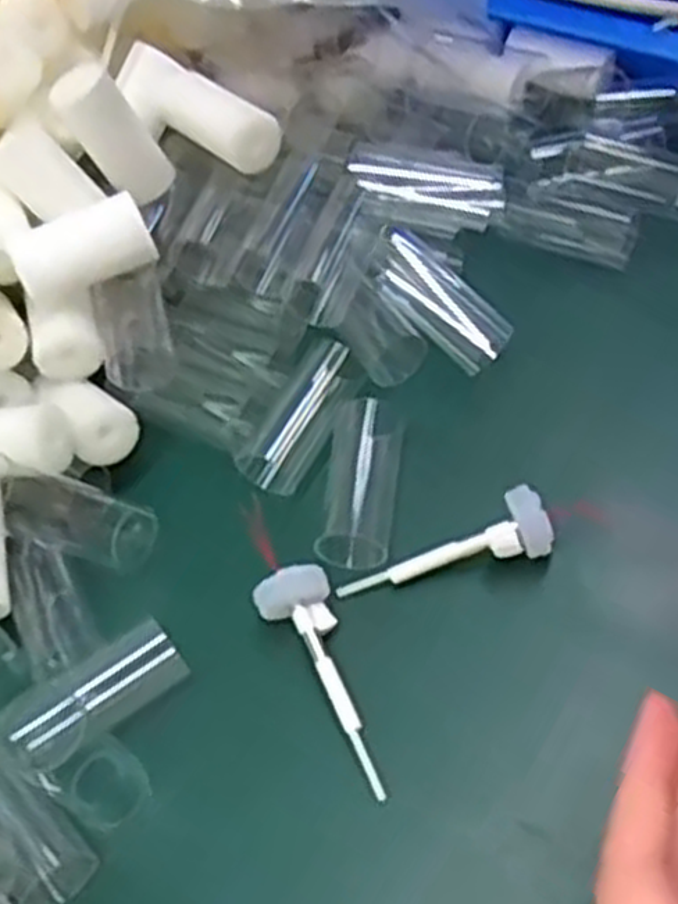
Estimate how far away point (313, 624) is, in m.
0.285
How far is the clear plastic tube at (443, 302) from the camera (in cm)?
35.0
